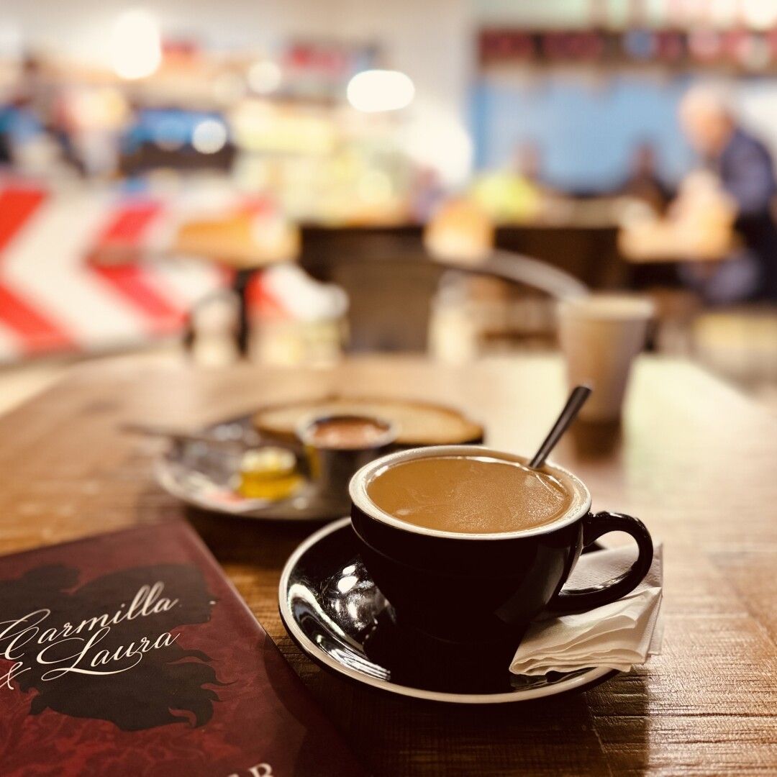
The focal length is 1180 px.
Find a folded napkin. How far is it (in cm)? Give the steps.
Position in the image: (600, 624)
Edges: (516, 673), (662, 579)
Apparent size = √((662 − 516)² + (673 − 579)²) = 174 px
Real size ≈ 7.3 cm
Depth = focal length × real size / apparent size = 1180 × 7.3 / 174 = 49.5 cm
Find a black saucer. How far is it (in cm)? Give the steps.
Position in the image: (391, 649)
Edges: (281, 581), (596, 683)
Apparent size = √((596 − 281)² + (683 − 581)²) = 331 px
Real size ≈ 14.1 cm
Depth = focal length × real size / apparent size = 1180 × 14.1 / 331 = 50.3 cm
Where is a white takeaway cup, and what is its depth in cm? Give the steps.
Position in the image: (603, 346)
Edges: (595, 420), (608, 294)
Apparent size = √((608 − 595)² + (420 − 294)²) = 127 px
Real size ≈ 9.3 cm
Depth = focal length × real size / apparent size = 1180 × 9.3 / 127 = 86.4 cm
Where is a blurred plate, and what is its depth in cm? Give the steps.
Position in the image: (219, 472)
Edges: (163, 453), (339, 516)
Apparent size = √((339 − 163)² + (516 − 453)²) = 187 px
Real size ≈ 11.3 cm
Depth = focal length × real size / apparent size = 1180 × 11.3 / 187 = 71.3 cm
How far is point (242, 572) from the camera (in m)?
0.605
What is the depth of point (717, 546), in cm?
64.1
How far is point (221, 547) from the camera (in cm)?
63.9
